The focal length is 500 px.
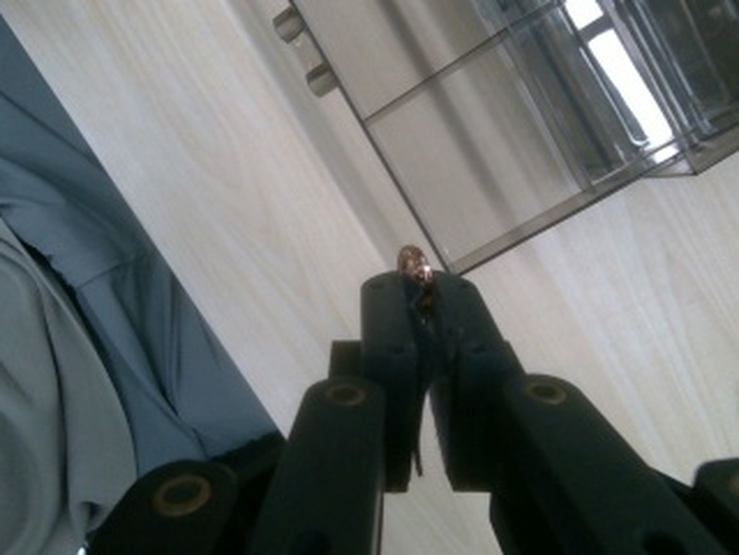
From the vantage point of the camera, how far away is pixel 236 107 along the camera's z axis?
0.289m

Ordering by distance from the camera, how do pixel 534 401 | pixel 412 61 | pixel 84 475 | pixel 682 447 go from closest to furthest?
pixel 534 401, pixel 412 61, pixel 682 447, pixel 84 475

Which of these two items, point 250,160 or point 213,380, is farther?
point 213,380

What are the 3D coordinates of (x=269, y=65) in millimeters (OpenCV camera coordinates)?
(-57, -120, 284)

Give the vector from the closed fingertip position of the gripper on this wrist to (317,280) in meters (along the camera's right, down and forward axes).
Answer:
(-0.039, -0.004, 0.187)

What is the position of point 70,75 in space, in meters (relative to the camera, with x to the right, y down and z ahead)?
(-0.175, -0.118, 0.290)

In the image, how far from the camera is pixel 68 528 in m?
0.360

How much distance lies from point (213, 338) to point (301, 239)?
0.368 ft

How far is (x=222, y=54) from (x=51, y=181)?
0.158m

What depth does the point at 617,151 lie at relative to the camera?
0.792ft

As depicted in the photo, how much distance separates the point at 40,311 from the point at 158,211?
11.2cm

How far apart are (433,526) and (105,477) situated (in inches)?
9.15

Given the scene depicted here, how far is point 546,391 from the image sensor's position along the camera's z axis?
71 millimetres

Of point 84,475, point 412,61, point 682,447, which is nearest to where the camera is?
point 412,61

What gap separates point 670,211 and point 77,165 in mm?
380

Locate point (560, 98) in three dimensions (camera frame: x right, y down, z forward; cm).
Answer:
(10.2, -9.6, 26.9)

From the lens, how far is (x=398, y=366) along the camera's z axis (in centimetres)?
7.9

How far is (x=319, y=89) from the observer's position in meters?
0.204

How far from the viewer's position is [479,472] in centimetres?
8.0

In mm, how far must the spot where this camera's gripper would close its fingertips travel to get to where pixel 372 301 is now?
15

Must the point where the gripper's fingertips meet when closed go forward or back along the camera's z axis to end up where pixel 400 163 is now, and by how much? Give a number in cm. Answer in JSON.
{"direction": "forward", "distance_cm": 17.4}

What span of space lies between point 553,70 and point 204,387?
0.302m

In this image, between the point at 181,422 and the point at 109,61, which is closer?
the point at 109,61

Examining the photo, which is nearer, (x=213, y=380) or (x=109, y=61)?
(x=109, y=61)

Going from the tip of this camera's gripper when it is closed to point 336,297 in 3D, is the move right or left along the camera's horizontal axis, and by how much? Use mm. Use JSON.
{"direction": "left", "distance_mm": 28}

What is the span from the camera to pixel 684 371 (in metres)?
0.295

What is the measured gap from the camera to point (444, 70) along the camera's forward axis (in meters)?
0.277
